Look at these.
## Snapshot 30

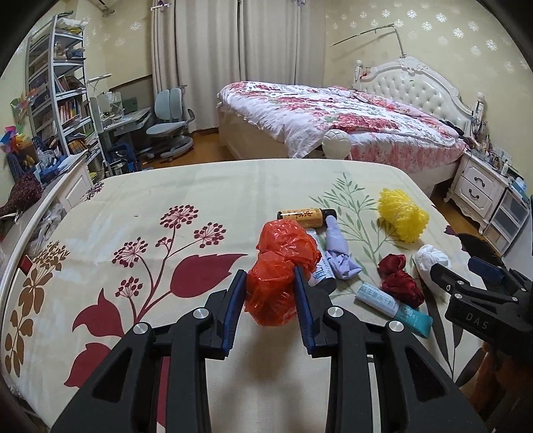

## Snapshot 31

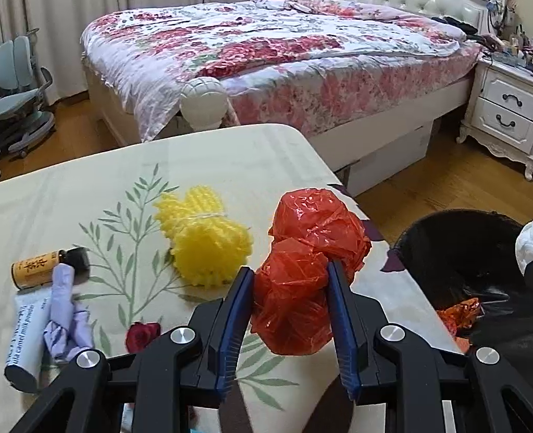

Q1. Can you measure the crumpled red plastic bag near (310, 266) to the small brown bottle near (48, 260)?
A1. 21.1cm

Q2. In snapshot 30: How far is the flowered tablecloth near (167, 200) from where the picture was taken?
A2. 30.0cm

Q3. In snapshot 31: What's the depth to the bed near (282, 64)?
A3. 70.6cm

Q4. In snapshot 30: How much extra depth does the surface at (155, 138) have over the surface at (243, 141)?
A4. 80.5cm

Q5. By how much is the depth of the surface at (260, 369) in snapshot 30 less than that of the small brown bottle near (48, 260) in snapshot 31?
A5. 7.9cm

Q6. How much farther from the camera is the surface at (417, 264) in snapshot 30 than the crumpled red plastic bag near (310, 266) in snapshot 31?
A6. 6.7cm

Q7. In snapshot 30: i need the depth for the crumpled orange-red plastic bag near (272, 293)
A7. 10.6cm

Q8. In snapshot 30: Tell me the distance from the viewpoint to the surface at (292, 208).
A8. 27.8cm

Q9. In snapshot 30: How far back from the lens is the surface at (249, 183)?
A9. 32.9cm

